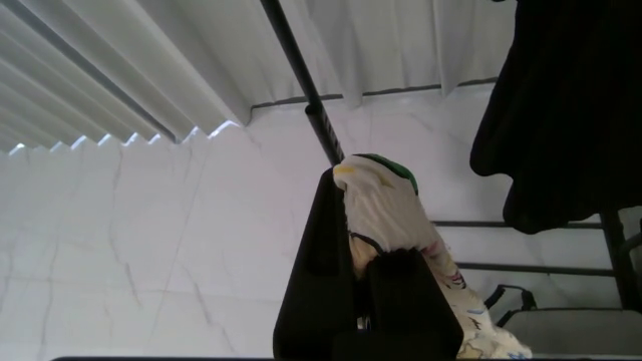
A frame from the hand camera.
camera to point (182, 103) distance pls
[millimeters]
It's roughly 1472 millimeters from the lens.
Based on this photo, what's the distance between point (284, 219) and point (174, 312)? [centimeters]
~55.5 centimeters
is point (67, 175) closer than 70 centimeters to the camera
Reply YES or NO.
NO
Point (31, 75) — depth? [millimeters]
1422 millimeters or so.
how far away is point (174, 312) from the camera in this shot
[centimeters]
Estimated at 125.5 centimeters.
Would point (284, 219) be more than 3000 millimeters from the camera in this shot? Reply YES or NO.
NO
